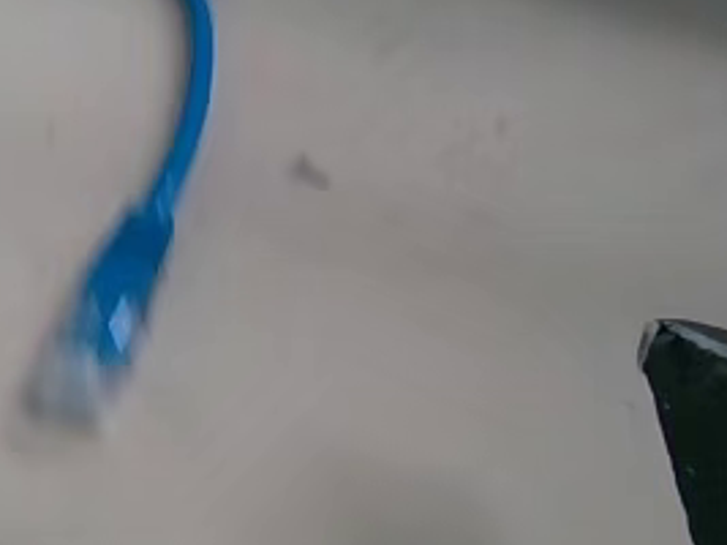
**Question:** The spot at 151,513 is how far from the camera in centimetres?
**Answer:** About 13.2 cm

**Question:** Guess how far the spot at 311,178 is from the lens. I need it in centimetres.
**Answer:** About 17.8 cm

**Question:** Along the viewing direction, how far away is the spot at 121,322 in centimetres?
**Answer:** About 15.2 cm

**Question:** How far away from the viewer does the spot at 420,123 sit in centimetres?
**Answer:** About 19.0 cm

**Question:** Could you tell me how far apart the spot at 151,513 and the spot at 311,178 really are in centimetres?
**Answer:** About 6.8 cm

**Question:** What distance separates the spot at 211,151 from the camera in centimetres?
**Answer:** About 18.1 cm

